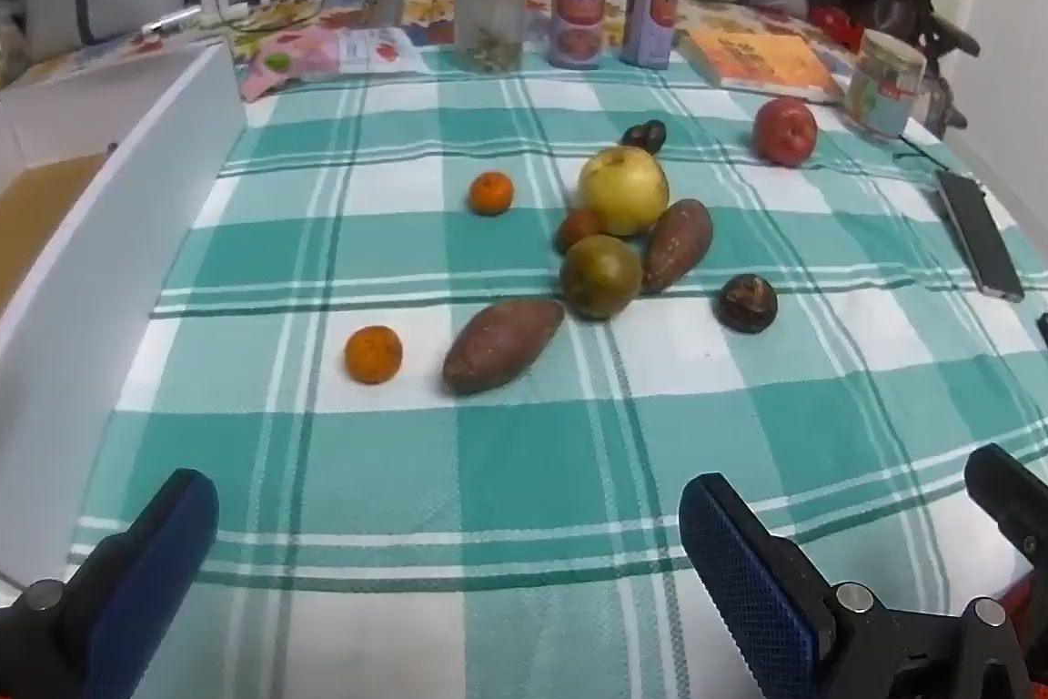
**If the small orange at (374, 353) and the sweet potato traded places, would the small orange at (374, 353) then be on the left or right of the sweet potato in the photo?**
Right.

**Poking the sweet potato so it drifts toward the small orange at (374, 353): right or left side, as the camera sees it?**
Right.

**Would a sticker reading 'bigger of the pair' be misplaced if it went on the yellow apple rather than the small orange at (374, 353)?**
No.

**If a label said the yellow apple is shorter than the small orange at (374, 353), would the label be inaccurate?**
Yes.

